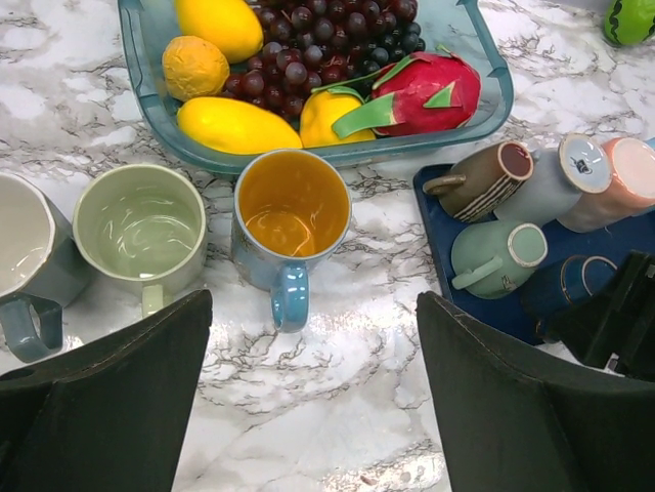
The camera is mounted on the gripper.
- how far in front of the tool tip is the green mug at column 496, row 255, along the approach
- 16.1 cm forward.
- gripper to the green mug at column 496, row 255: go left or go right?
- Should be right.
